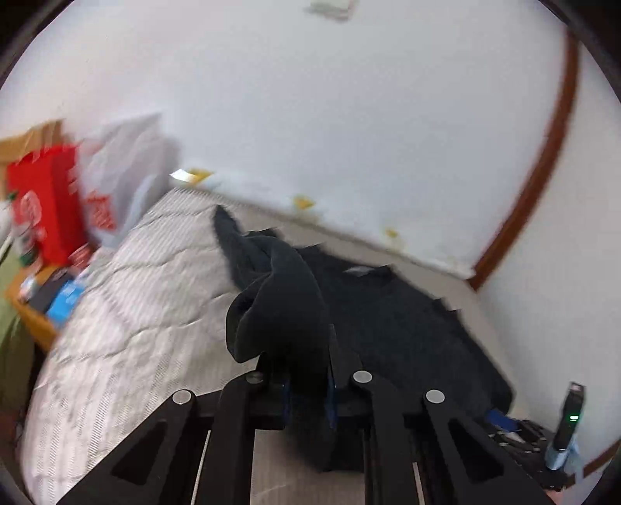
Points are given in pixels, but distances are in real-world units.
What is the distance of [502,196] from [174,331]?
3.021 feet

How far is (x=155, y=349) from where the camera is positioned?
19.6cm

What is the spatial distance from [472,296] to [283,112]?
719 millimetres

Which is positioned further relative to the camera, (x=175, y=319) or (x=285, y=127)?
(x=285, y=127)

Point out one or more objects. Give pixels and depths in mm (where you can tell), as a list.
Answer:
- white plastic bag [128,163]: 342 mm
- red bag [46,202]
- cluttered wooden stand [35,322]
- mattress [128,310]: 211 mm
- sweater [280,306]
- white wall [349,116]: 439 mm

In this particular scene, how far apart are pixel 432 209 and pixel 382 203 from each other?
6.54 inches

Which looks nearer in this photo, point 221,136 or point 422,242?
point 221,136

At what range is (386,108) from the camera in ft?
1.403

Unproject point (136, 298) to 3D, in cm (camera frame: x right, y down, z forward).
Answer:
(-20.2, 3.5, 22.7)

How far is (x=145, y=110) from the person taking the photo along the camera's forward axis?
357mm

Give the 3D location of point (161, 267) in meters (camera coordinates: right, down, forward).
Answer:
(-0.195, -0.002, 0.278)

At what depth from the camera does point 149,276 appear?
0.258 meters

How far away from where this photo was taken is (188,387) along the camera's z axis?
18.3 centimetres

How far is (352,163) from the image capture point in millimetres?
509

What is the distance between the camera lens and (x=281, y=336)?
0.300 feet

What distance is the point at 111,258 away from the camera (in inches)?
9.77

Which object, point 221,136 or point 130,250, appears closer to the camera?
point 130,250

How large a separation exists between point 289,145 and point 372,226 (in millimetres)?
274
